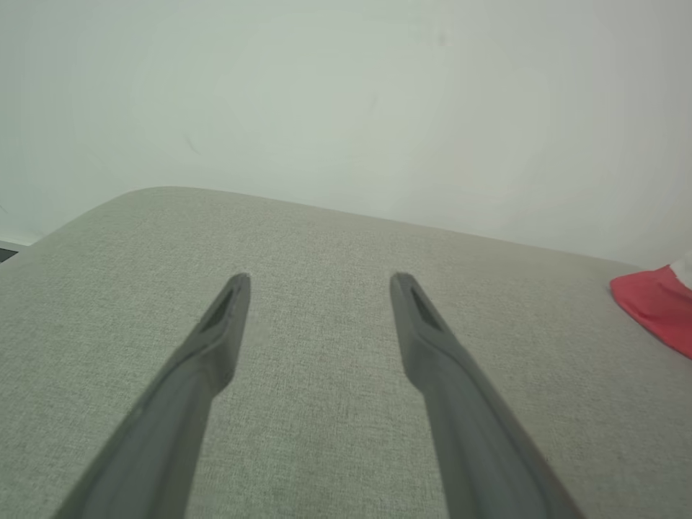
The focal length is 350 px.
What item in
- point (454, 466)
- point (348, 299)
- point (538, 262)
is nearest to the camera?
point (454, 466)

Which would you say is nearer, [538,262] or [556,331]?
[556,331]

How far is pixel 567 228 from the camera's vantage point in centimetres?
67.7

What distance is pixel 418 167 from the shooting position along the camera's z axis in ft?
2.078

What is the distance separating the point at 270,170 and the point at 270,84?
141 mm

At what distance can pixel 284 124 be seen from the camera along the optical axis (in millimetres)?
604

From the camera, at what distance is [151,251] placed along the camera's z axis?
1.044 ft

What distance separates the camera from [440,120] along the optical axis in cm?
59.9

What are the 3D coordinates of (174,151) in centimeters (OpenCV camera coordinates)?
(-32.0, -20.3, 62.5)

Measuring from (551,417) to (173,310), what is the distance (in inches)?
10.91

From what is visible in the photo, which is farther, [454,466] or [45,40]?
[45,40]

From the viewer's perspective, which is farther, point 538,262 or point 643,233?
point 643,233

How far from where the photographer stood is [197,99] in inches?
23.11

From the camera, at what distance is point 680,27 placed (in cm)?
53.8

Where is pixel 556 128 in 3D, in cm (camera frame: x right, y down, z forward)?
(34.6, -21.7, 60.3)

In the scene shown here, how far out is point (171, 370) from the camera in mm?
69

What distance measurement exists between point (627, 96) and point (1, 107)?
1102 mm

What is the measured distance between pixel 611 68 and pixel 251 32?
1.849 ft

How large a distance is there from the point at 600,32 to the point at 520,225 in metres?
0.314

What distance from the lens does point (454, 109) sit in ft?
1.943

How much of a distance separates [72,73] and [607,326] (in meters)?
0.857

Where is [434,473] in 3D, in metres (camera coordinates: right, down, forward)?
(0.049, 0.119, 0.190)

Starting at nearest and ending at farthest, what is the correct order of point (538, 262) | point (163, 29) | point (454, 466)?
1. point (454, 466)
2. point (538, 262)
3. point (163, 29)
